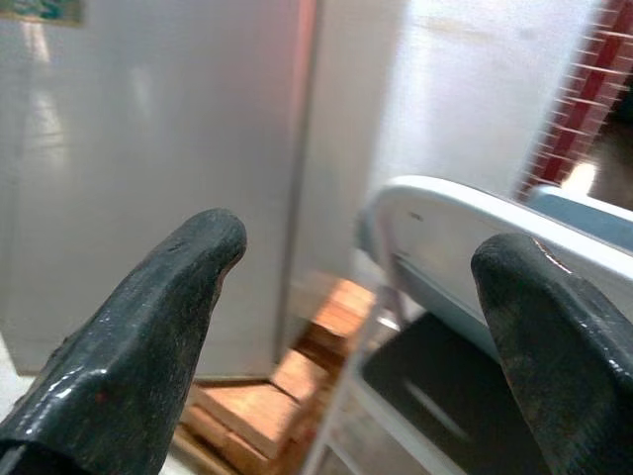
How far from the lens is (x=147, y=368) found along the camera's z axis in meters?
0.061

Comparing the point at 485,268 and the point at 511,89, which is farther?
the point at 511,89

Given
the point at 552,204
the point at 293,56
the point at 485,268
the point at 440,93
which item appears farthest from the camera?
the point at 440,93

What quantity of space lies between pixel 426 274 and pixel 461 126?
0.471 metres

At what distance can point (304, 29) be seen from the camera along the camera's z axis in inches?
18.02

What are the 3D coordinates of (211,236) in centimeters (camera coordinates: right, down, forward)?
(-2.2, 0.0, 8.8)

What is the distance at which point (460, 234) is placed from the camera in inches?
14.35

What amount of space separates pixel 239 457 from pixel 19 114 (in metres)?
0.686

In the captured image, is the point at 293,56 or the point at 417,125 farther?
the point at 417,125

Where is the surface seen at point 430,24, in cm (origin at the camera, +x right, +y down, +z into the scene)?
(23.3, -41.0, 77.1)

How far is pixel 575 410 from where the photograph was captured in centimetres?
6.5

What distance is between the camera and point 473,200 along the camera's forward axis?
328mm

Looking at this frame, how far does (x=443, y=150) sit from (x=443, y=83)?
13.7 centimetres

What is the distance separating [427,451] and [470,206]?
34.3 cm

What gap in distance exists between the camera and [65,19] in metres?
0.415

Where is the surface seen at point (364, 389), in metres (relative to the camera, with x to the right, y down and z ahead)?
(0.075, 0.222, 0.568)

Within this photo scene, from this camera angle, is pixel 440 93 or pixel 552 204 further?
pixel 440 93

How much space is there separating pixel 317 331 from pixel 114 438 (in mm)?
914

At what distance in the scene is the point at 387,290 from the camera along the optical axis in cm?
58.9

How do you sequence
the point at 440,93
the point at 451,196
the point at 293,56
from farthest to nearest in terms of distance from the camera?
the point at 440,93 > the point at 293,56 > the point at 451,196

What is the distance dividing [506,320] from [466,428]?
1.664 ft

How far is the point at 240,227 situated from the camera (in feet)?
0.321

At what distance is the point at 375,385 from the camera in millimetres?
557
